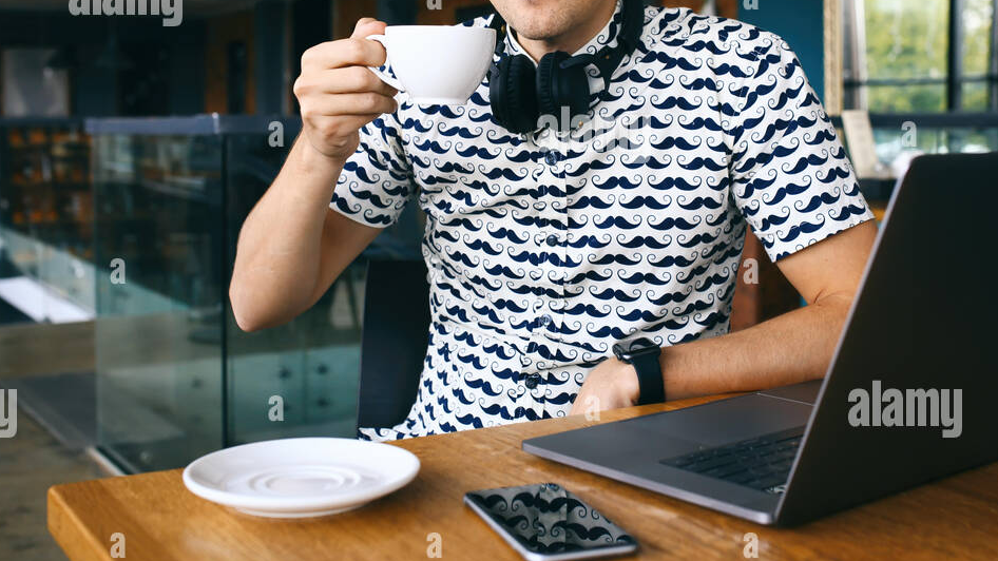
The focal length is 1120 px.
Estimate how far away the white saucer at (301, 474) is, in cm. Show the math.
Endpoints: (181, 475), (417, 475)
Actual span ≈ 16.5 cm
Span in pixels = 417 − 181 = 236 px
Distance from the camera = focal length × actual span ÷ span in pixels = 1120 × 16.5 ÷ 236 = 78.3 cm
